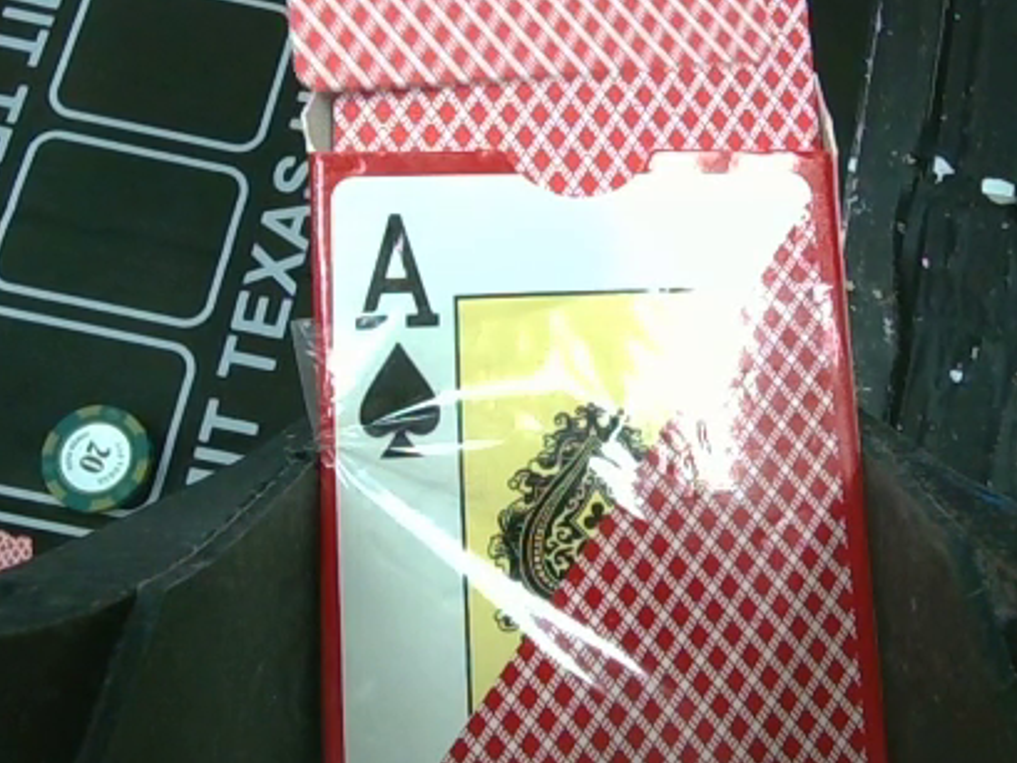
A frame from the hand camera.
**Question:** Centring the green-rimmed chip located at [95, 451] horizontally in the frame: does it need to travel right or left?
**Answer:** Right.

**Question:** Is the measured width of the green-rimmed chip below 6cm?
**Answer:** Yes.

